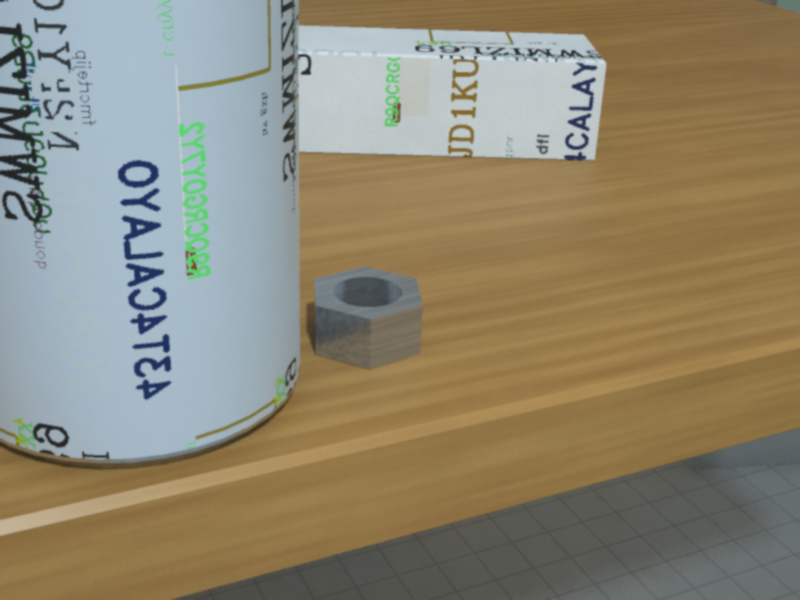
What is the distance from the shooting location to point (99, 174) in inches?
7.39

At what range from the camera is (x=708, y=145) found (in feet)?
1.396

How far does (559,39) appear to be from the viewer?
0.414 metres

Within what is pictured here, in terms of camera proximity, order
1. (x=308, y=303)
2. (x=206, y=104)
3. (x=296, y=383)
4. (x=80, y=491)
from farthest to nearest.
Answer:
1. (x=308, y=303)
2. (x=296, y=383)
3. (x=80, y=491)
4. (x=206, y=104)

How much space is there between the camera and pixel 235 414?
0.222m

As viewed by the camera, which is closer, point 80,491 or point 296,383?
point 80,491

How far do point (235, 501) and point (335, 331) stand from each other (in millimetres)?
52

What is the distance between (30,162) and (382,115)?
0.715ft

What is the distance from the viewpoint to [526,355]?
0.268 m

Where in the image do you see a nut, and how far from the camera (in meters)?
(367, 326), 0.254 meters

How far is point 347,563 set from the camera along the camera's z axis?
1.439 m

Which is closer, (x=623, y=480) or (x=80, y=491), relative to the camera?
(x=80, y=491)

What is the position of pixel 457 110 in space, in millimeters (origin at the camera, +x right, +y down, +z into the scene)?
(21, -68, 392)

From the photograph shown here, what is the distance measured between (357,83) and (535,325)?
14.3 cm

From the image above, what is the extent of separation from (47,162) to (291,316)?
0.065 metres

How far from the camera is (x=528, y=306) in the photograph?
29.2cm

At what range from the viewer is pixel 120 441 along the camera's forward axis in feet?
0.696

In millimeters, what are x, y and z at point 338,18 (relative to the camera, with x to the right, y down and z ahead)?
(-34, -158, 609)
